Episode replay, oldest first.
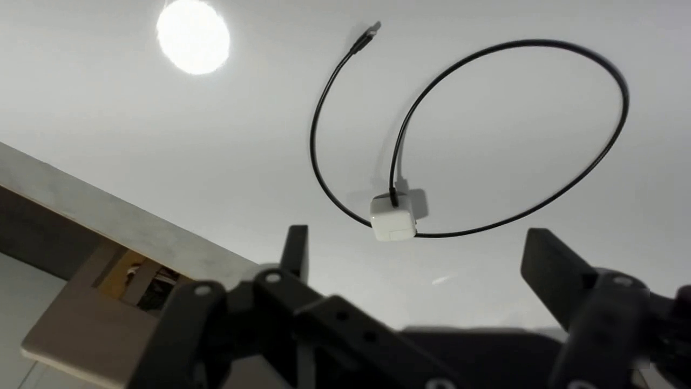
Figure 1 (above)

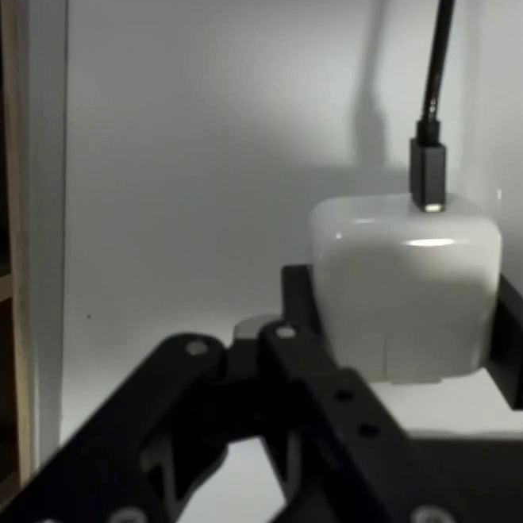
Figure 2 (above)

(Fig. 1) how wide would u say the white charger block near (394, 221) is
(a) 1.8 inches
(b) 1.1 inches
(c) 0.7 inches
a

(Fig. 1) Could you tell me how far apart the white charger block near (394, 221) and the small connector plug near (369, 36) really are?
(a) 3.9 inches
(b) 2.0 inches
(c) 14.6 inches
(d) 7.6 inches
d

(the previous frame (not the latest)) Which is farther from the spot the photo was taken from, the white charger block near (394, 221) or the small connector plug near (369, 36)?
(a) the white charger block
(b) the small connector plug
a

